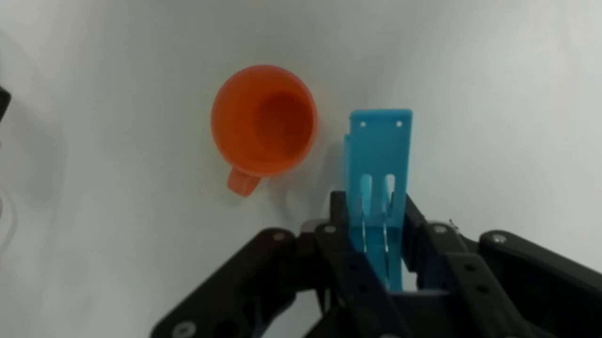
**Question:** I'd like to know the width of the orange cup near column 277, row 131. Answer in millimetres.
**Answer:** 61 millimetres

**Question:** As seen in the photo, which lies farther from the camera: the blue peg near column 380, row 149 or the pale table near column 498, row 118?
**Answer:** The pale table

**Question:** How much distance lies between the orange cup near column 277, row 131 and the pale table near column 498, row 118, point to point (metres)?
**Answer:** 0.13 metres

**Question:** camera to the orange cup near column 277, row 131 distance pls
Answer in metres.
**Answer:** 0.22 metres

